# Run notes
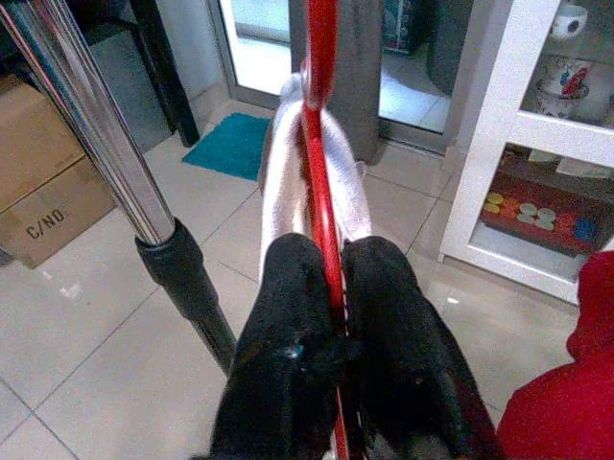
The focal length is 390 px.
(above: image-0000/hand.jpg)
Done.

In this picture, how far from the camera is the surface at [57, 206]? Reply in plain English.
The surface at [57, 206] has a depth from the camera of 115.3 cm.
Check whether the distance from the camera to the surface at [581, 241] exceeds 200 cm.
no
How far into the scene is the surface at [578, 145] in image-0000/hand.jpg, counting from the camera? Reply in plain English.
The surface at [578, 145] in image-0000/hand.jpg lies at roughly 66.3 cm from the camera.
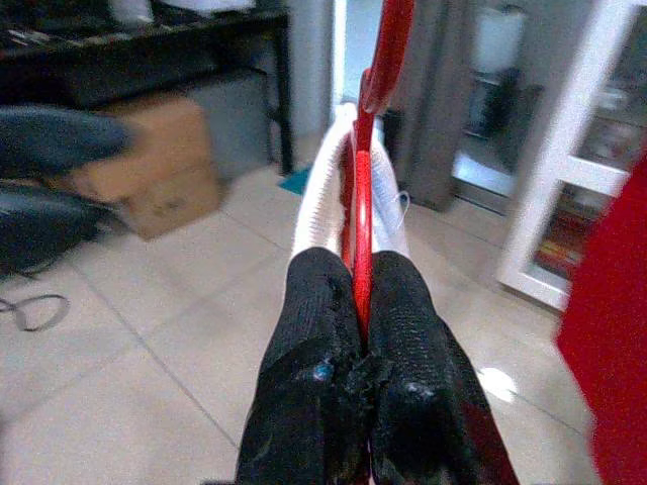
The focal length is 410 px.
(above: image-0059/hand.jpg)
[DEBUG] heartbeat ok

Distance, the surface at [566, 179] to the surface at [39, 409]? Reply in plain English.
The surface at [566, 179] and the surface at [39, 409] are 138.9 cm apart.
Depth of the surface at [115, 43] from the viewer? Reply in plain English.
Measured from the camera, the surface at [115, 43] is 109.7 cm away.
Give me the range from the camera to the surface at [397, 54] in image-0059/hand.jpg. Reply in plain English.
In camera coordinates, the surface at [397, 54] in image-0059/hand.jpg has a depth of 7.5 cm.
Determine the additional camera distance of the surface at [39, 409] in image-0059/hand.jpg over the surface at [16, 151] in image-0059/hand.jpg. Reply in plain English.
The distance from the camera to the surface at [39, 409] in image-0059/hand.jpg minus the distance to the surface at [16, 151] in image-0059/hand.jpg comes out to 81.5 cm.
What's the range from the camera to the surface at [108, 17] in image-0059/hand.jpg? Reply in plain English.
From where the picture was taken, the surface at [108, 17] in image-0059/hand.jpg is about 115.7 cm away.
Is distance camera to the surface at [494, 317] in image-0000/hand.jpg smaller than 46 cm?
no
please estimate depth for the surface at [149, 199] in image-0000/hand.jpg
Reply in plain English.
Looking through the camera, the surface at [149, 199] in image-0000/hand.jpg is about 18.2 cm away.
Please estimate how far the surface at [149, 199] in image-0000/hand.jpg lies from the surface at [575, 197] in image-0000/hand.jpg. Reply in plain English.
The straight-line distance between the surface at [149, 199] in image-0000/hand.jpg and the surface at [575, 197] in image-0000/hand.jpg is 94.7 cm.
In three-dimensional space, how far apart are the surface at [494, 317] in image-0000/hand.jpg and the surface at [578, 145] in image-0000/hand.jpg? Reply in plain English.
distance from the surface at [494, 317] in image-0000/hand.jpg to the surface at [578, 145] in image-0000/hand.jpg is roughly 44.6 cm
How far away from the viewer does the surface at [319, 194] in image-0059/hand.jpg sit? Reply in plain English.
Relative to the camera, the surface at [319, 194] in image-0059/hand.jpg sits at a depth of 14.7 cm.
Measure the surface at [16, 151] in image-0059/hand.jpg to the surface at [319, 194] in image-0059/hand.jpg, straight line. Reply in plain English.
In the real scene, the surface at [16, 151] in image-0059/hand.jpg and the surface at [319, 194] in image-0059/hand.jpg are separated by 11.4 cm, point to point.
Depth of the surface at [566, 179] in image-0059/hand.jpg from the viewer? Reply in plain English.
The camera's distance to the surface at [566, 179] in image-0059/hand.jpg comes out to 98.2 cm.
